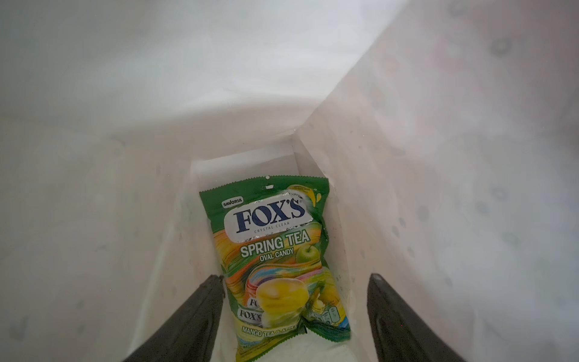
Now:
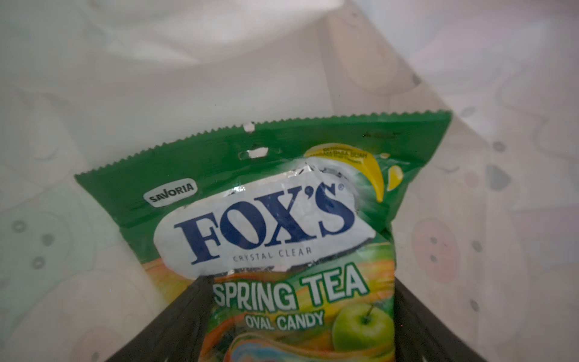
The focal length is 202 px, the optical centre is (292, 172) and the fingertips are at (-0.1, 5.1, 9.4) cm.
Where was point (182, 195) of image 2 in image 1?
[236, 203]
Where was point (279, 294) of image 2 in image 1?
[277, 241]
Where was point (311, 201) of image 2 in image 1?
[288, 205]
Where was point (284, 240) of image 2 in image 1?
[278, 220]
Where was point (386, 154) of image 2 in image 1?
[316, 189]
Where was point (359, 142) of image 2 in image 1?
[305, 184]
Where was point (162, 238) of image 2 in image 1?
[227, 220]
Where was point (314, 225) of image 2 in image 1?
[290, 214]
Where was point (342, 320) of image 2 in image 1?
[300, 251]
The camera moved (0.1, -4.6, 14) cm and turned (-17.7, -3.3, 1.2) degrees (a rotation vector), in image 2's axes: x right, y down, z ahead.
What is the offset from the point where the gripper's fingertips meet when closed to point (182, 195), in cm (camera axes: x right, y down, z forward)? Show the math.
Match in image 1: (236, 203)
Lens distortion: small
With the camera's turn undone = (236, 203) rotated by (17.7, 3.3, -1.2) degrees = (248, 141)
Shift in x = 248 - 182 = 66 px
Pixels from centre = 248 - 292 = -44 px
Depth = (focal length * move right - pixels from centre * move ahead) / shift = (202 * 0.1 - (-44) * 14) / 66 = (20.2 - (-616)) / 66 = 636.2 / 66 = 9.6 cm
Right of the camera = (x - centre x) * depth / focal length = (182 - 292) * 9.6 / 202 = -5.2 cm
Down from the camera = (y - centre y) * depth / focal length = (195 - 172) * 9.6 / 202 = 1.1 cm
From the fingertips = (right, down, depth) - fingertips = (-5.2, 1.1, 9.6) - (-0.1, 5.1, 9.4) = (-5.1, -4.0, 0.2) cm
Is that point where the fingertips would close? no
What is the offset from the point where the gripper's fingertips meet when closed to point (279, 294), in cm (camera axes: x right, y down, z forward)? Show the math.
Match in image 1: (277, 241)
Lens distortion: small
With the camera's turn undone = (277, 241) rotated by (17.7, 3.3, -1.2) degrees = (290, 176)
Shift in y = 176 - 294 = -118 px
Pixels from centre = 176 - 172 = 4 px
Depth = (focal length * move down - pixels from centre * move ahead) / shift = (202 * (-4.6) - 4 * 14) / (-118) = (-929.2 - 56) / (-118) = -985.2 / (-118) = 8.3 cm
Right of the camera: about -0.5 cm
Down from the camera: about 4.7 cm
From the fingertips = (right, down, depth) - fingertips = (-0.5, 4.7, 8.3) - (-0.1, 5.1, 9.4) = (-0.4, -0.4, -1.1) cm
Is that point where the fingertips would close? yes
